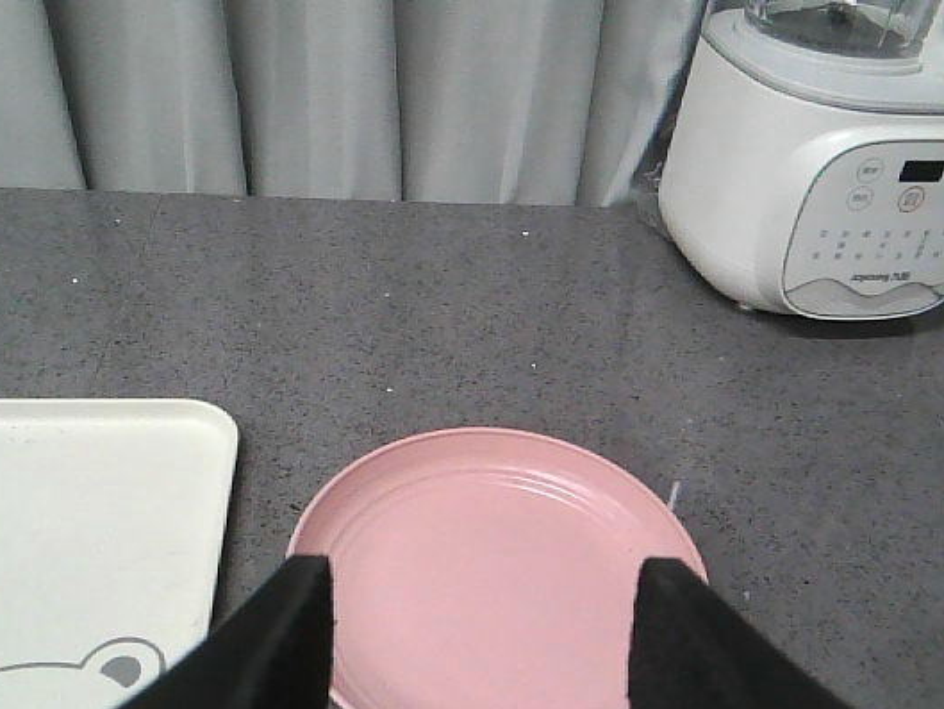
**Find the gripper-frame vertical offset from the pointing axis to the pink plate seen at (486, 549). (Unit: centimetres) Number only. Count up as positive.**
-16.1

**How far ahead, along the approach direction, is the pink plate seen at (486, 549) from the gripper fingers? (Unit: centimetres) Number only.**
29.0

